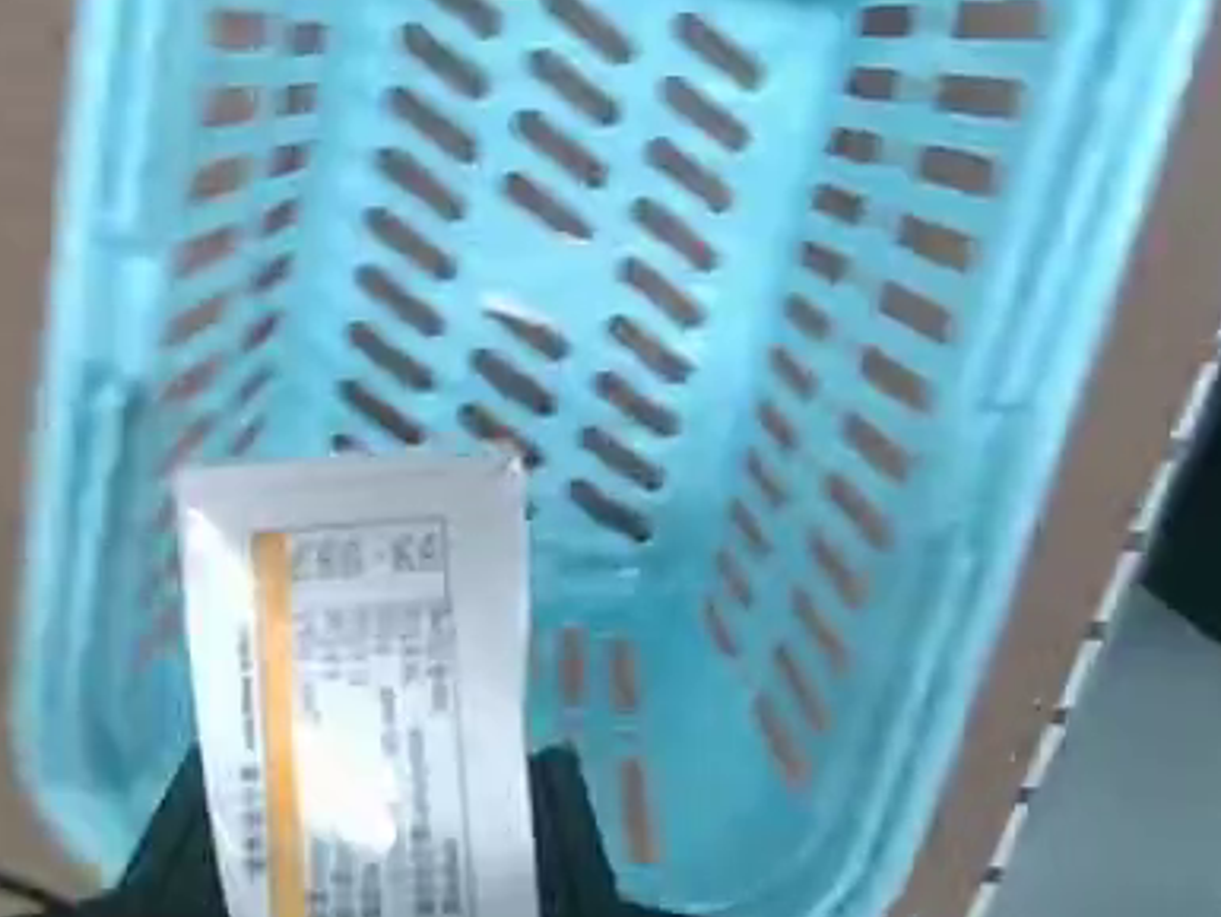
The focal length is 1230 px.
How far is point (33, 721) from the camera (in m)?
0.313
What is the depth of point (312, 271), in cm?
45.1
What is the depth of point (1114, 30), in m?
0.262
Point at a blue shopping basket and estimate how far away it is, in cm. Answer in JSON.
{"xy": [620, 280], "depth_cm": 45.3}
